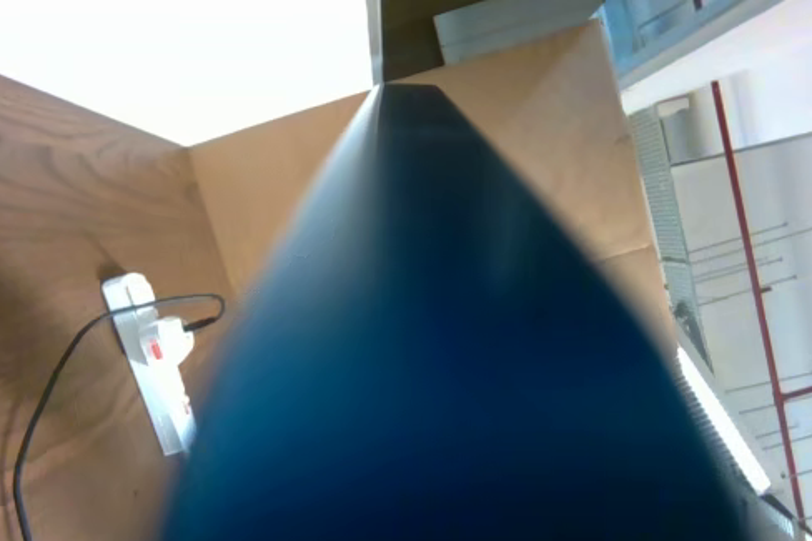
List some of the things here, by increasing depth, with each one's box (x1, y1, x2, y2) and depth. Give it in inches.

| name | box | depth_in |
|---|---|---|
| white power plug | [140, 316, 195, 366] | 22.2 |
| white power strip | [102, 273, 195, 456] | 23.1 |

